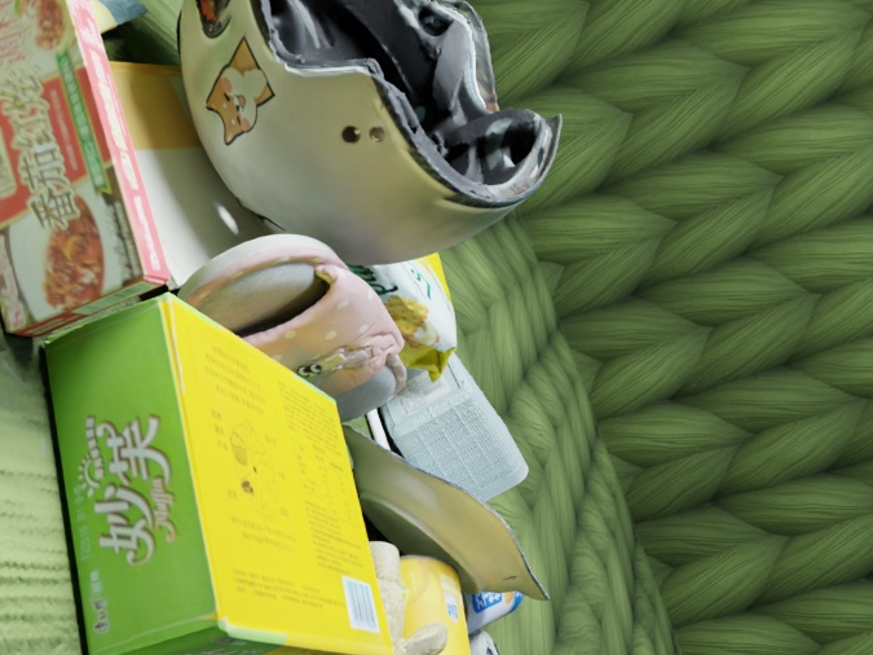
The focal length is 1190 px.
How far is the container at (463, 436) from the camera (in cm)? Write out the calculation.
Edge pixels: (408, 369), (495, 496)
Physical size ≈ 13.4 cm
Size in pixels = √((495 − 408)² + (496 − 369)²) = 154 px
Depth = focal length × physical size / size in pixels = 1190 × 13.4 / 154 = 103.5 cm
